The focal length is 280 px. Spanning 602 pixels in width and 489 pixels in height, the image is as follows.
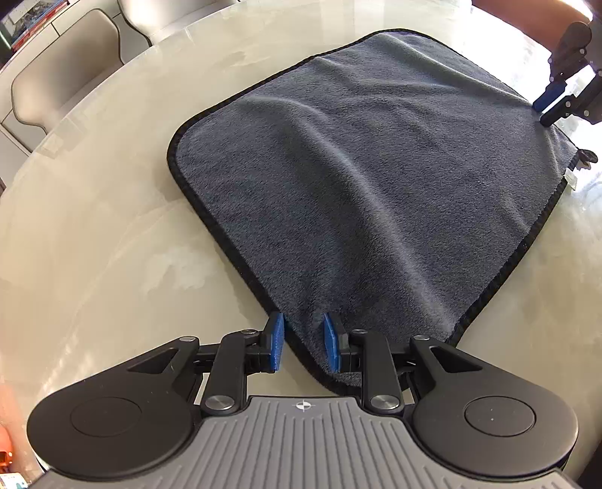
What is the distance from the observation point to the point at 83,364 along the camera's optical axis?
0.567 ft

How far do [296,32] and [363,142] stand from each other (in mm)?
244

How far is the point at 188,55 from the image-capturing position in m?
0.311

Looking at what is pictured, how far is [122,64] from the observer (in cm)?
63.3

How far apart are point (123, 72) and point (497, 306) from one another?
0.603 m

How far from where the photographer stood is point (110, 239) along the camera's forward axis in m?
0.210

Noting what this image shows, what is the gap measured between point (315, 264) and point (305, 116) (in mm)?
133

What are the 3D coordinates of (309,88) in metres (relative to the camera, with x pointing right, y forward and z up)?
(0.007, 0.236, 0.162)

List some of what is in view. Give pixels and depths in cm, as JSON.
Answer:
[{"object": "dark grey-blue towel", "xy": [358, 169], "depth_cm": 19.5}, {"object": "pale glossy table", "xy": [112, 225], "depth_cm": 21.5}]

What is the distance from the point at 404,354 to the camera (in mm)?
93

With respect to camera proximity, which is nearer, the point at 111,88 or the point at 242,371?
the point at 242,371

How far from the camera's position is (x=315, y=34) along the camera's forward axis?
0.288m

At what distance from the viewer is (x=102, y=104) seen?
1.011 ft

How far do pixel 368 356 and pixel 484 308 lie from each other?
0.402 ft

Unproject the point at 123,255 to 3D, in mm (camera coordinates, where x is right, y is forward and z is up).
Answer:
(-151, 202, 0)

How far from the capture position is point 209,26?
34.7 centimetres

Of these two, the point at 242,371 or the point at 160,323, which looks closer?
the point at 242,371

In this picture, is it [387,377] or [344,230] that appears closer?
[387,377]
